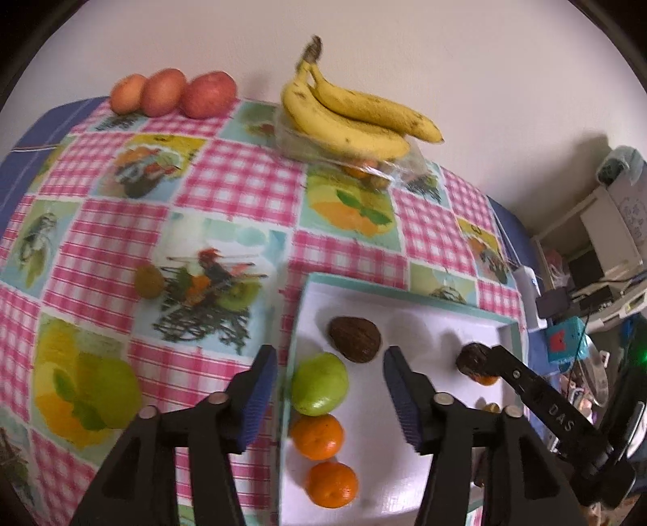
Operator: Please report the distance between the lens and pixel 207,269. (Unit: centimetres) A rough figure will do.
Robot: It's about 18 cm away.
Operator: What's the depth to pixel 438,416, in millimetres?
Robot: I'd say 70 mm.
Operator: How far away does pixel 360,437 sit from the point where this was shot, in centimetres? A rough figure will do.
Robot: I'd estimate 17 cm.
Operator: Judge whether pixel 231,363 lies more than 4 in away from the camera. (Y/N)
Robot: Y
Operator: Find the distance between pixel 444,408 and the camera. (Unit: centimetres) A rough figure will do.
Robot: I'd estimate 7 cm.
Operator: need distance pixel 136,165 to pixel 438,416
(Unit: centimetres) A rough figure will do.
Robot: approx 32 cm
